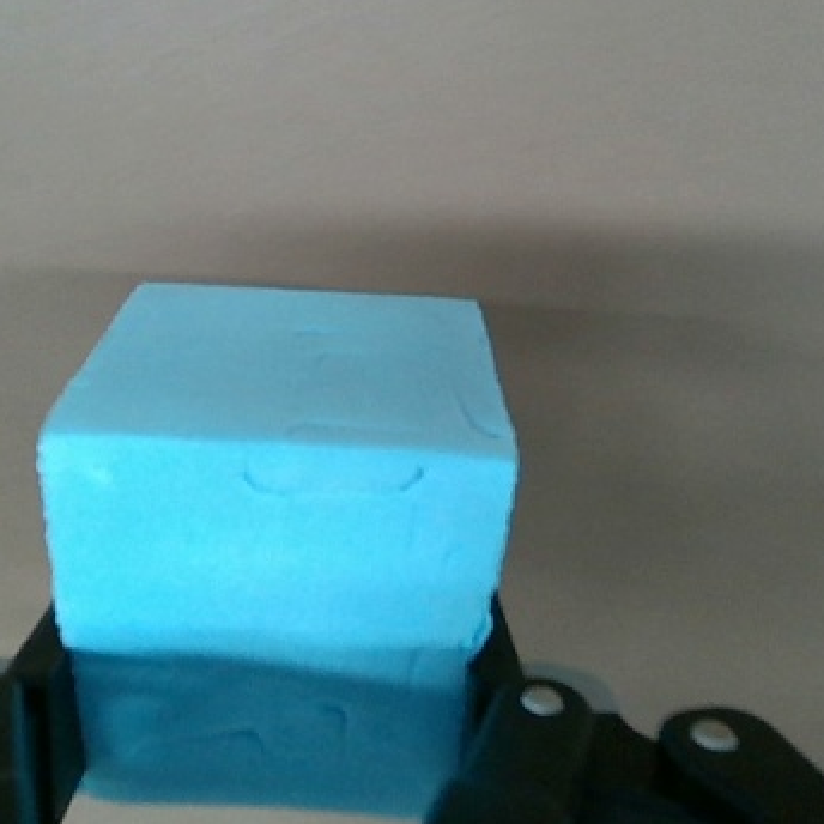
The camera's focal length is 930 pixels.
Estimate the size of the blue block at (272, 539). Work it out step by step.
True size ≈ 8.1 cm
Edges: (259, 800), (286, 291)
Size in pixels = √((286 − 259)² + (800 − 291)²) = 510 px
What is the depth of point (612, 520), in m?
0.226
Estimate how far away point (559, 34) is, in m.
0.205
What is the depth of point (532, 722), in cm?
10.9
